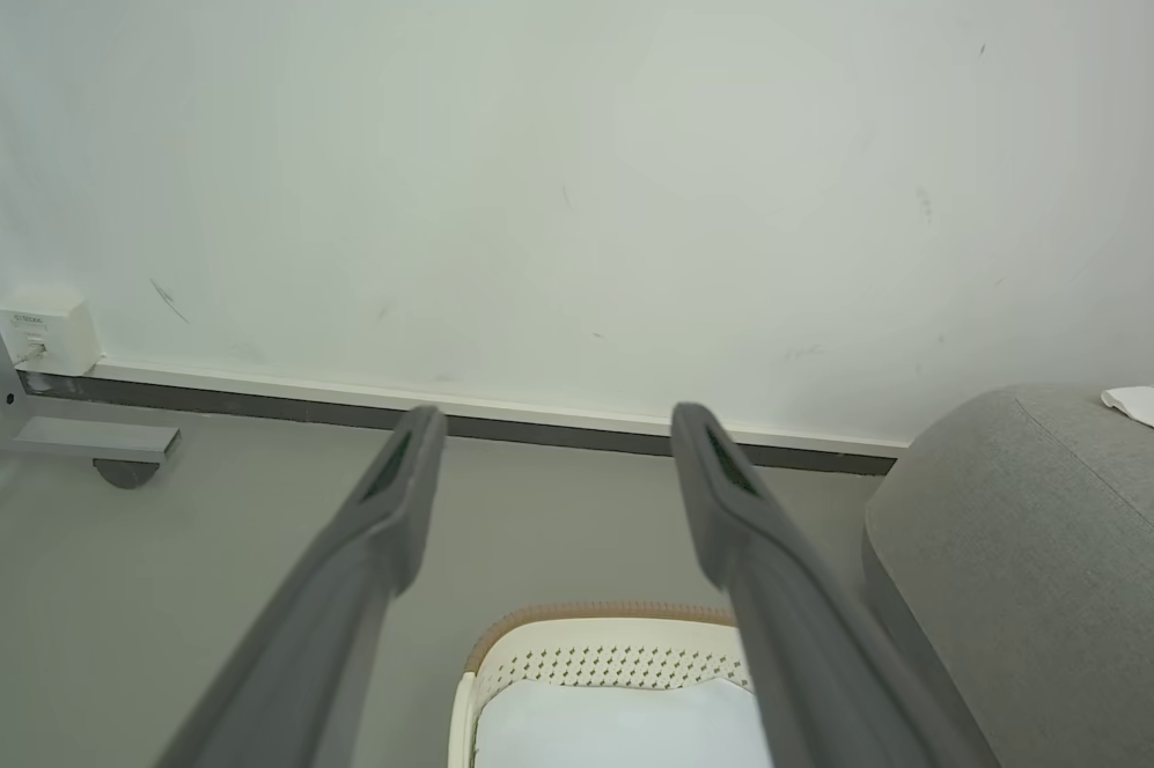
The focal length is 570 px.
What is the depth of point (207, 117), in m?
0.59
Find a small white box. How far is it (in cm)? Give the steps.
Position in the image: (48, 329)
Edge pixels: (35, 291), (61, 373)
Size in the image = √((61 − 35)² + (373 − 291)²) = 86 px
Physical size ≈ 10.5 cm
Depth = focal length × physical size ÷ size in the image = 570 × 10.5 ÷ 86 = 69.6 cm
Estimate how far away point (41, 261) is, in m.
0.67
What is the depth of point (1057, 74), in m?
0.59
